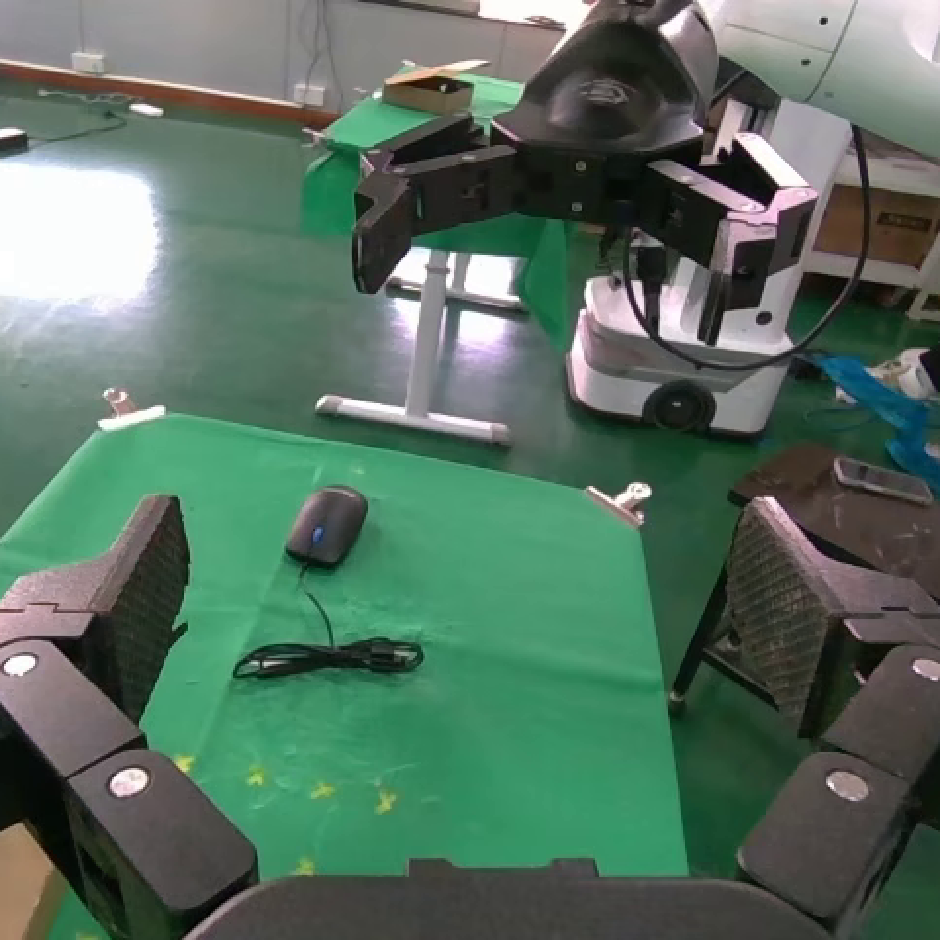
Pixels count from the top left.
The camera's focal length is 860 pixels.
How wide is the mouse at (328, 527), so I know how far to open the claw, in mm? Digits only. Answer: 60
How far is the mouse at (328, 527) from where the picture was taken, in mm? Digits only. Answer: 780
